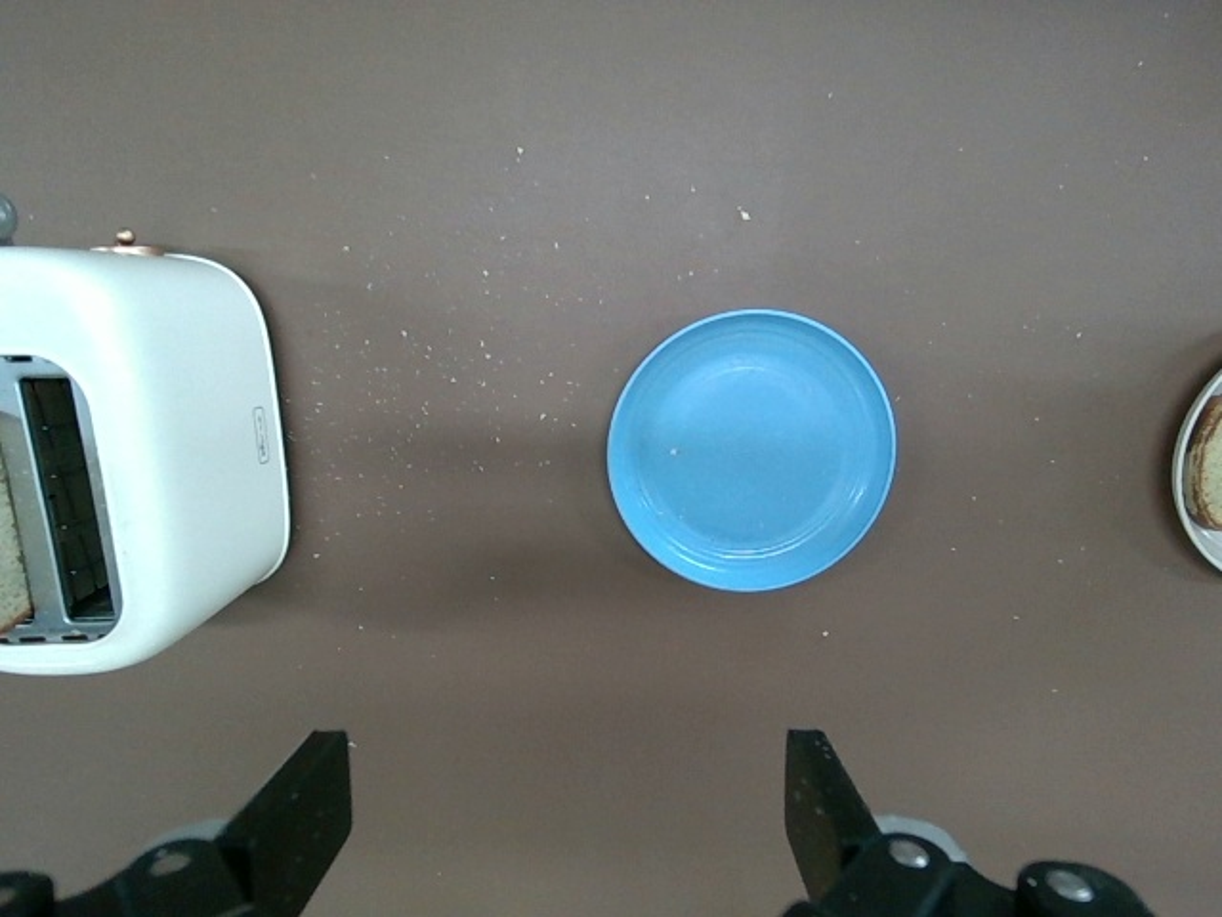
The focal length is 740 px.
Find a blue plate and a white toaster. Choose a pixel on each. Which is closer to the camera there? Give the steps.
Blue plate: pixel (753, 451), depth ~ 52.6 cm
White toaster: pixel (172, 480), depth ~ 38.7 cm
Comparison: 38.7 < 52.6
Answer: white toaster
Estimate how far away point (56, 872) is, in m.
0.60
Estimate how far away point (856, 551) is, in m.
0.55
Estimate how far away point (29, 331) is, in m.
0.35
